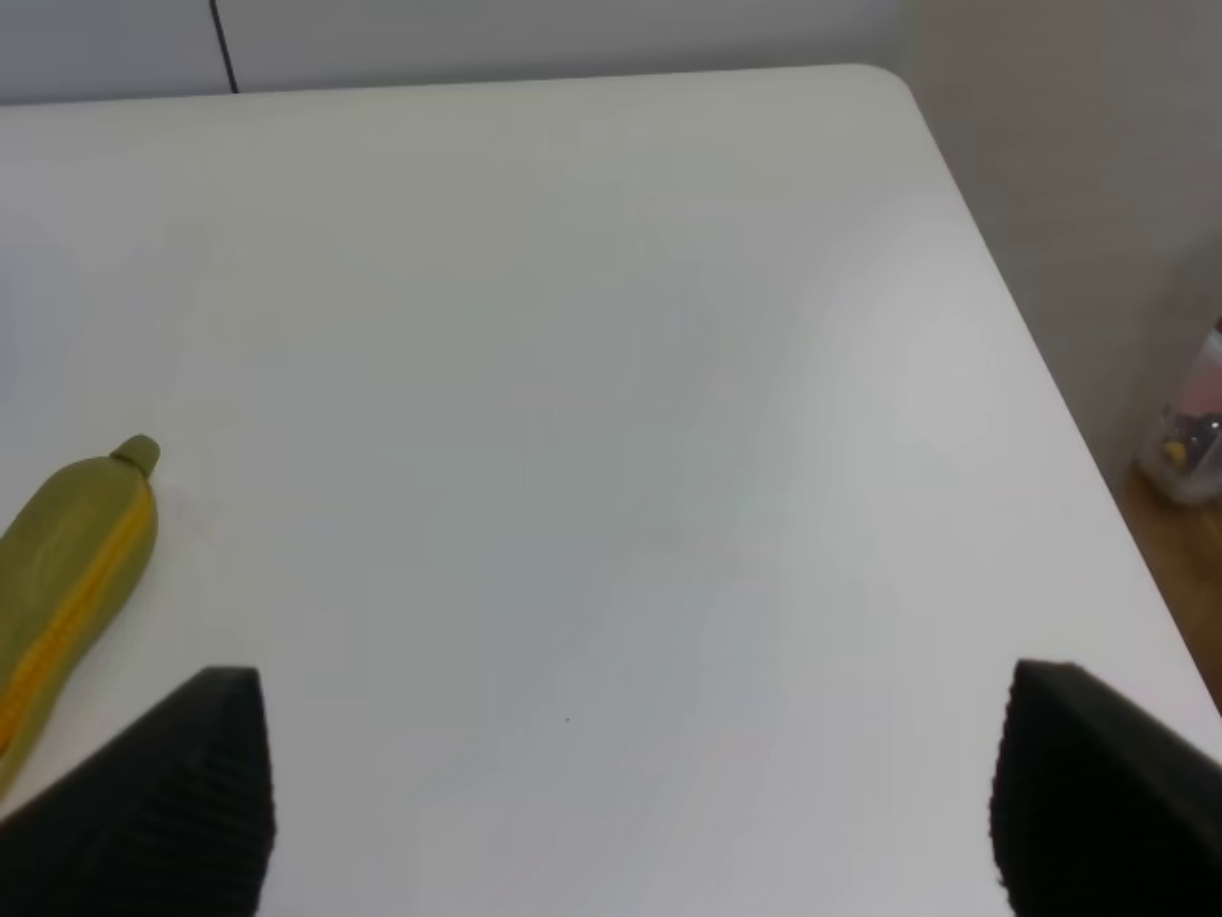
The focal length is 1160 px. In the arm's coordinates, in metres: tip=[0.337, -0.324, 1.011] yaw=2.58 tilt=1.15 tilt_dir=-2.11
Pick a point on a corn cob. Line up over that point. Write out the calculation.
Corn cob: at (67, 583)
Spot straight below the gripper: below the picture
Gap right in the picture ≈ -0.203 m
Gap up in the picture ≈ 0.200 m
Picture right, in the arm's axes = (cos(yaw), sin(yaw)) = (cos(2.58), sin(2.58)) = (-0.846, 0.533)
Picture up, in the arm's axes = (-sin(yaw), cos(yaw)) = (-0.533, -0.846)
Move = gap right × picture right + gap up × picture up = -0.203 × (-0.846, 0.533) + 0.200 × (-0.533, -0.846) = (0.065, -0.277) m
Target = tip + move = (0.337, -0.324) + (0.065, -0.277) = (0.402, -0.601) m
Distance to move = √(0.065² + (-0.277)²) = 0.285 m
Lined up already (within 0.02 m)? 0.285 ≥ 0.02, so no
